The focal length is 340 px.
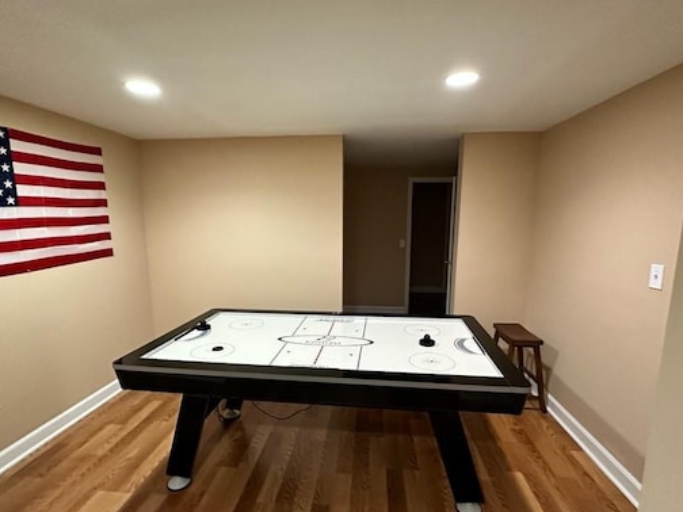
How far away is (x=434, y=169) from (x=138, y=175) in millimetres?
3828

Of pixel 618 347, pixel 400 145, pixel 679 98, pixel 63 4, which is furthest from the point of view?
pixel 400 145

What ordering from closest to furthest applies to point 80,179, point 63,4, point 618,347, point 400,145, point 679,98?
point 63,4 < point 679,98 < point 618,347 < point 80,179 < point 400,145

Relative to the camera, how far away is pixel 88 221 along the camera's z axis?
261 centimetres

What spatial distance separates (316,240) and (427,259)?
3.96 meters

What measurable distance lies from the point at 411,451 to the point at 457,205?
2040mm

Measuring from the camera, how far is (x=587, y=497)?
1.75 metres

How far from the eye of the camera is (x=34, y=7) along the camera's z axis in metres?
1.21

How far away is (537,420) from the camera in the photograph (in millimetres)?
2464

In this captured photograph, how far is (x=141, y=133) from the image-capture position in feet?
9.68

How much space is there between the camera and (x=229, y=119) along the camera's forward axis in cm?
256

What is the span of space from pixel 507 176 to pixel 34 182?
3.44 metres

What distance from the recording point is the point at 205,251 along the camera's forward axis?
3268 mm

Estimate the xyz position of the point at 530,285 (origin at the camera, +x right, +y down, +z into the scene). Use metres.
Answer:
(1.64, 0.26, 2.96)

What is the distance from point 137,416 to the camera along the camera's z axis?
2.52 metres

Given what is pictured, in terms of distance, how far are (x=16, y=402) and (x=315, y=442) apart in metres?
1.85

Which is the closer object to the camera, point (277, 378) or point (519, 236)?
point (277, 378)

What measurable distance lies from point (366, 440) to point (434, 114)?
227 centimetres

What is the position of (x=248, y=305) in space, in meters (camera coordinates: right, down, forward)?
(-0.89, 0.48, 3.27)

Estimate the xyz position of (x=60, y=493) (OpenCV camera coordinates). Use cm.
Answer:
(-150, 127, 178)

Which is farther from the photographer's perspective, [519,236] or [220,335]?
[519,236]

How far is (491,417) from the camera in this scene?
8.21 feet

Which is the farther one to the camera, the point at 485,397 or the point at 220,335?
the point at 220,335
